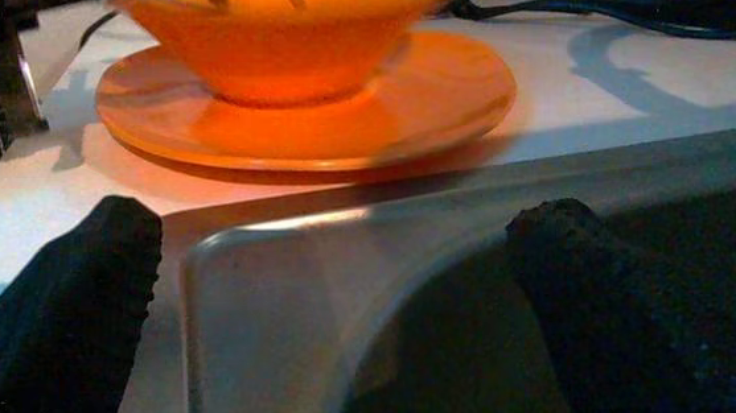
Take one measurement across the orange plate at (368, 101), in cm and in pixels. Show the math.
Physical size ≈ 19.5 cm
Opposite edges: (100, 118), (514, 93)
Size in the image = sqrt((514 - 100)^2 + (118 - 93)^2) = 415 px
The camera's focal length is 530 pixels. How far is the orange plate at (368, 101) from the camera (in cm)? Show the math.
Distance = focal length * physical size / size in the image = 530 * 19.5 / 415 = 24.9 cm
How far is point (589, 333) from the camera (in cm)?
7.5
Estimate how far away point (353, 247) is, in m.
0.169
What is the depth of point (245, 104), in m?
0.277
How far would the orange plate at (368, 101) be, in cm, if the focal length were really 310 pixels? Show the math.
Distance = focal length * physical size / size in the image = 310 * 19.5 / 415 = 14.6 cm
